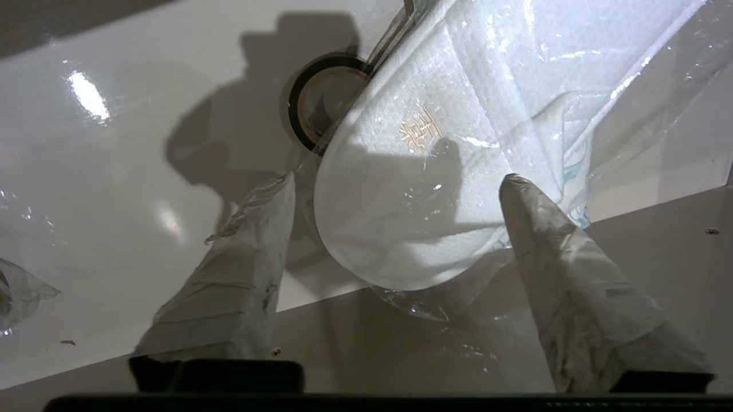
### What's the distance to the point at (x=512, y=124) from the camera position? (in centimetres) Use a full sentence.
The point at (x=512, y=124) appears at a camera distance of 17.3 centimetres.

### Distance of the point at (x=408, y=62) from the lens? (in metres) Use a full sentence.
From where the picture was taken, the point at (x=408, y=62) is about 0.166 metres away.

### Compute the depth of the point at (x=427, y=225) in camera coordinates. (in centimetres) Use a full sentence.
Relative to the camera, the point at (x=427, y=225) sits at a depth of 20.4 centimetres.

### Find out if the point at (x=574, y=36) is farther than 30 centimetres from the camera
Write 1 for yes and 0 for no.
0

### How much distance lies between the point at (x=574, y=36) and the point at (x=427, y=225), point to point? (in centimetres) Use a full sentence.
distance from the point at (x=574, y=36) to the point at (x=427, y=225) is roughly 11.1 centimetres

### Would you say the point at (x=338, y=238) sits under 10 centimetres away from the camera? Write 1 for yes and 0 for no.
0

